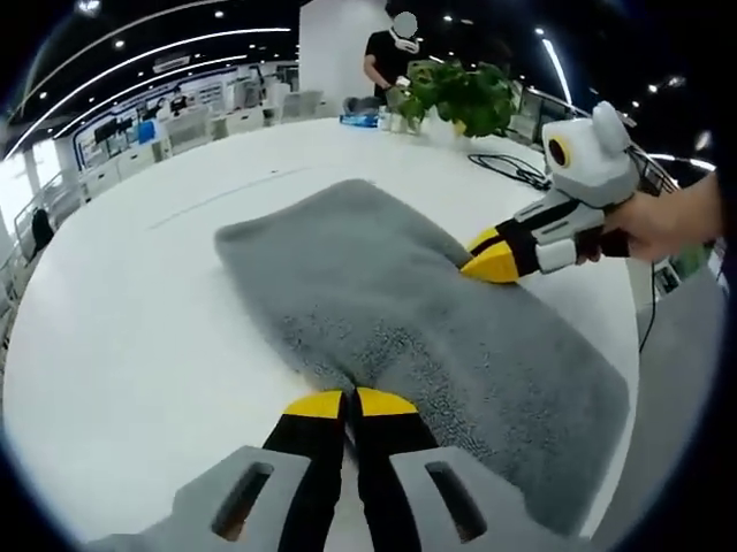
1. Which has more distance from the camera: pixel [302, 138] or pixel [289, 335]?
pixel [302, 138]
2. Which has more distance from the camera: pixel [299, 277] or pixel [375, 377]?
pixel [299, 277]
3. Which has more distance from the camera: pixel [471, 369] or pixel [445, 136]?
pixel [445, 136]
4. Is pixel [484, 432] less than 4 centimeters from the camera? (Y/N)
N
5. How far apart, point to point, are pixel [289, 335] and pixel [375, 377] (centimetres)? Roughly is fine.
5 centimeters
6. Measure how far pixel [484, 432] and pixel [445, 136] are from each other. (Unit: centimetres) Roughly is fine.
76 centimeters
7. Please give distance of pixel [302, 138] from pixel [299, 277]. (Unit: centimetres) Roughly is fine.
57 centimeters
